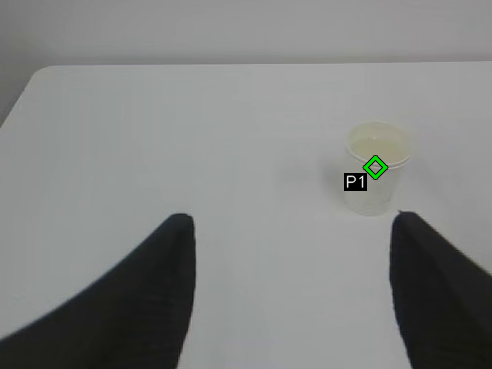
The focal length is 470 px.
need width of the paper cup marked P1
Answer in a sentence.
The estimated width of the paper cup marked P1 is 5.8 centimetres.
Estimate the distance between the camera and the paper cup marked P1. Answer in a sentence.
The paper cup marked P1 has a depth from the camera of 46.2 centimetres.
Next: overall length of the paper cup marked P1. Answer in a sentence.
A ruler laid along the paper cup marked P1 would read about 10.2 centimetres.
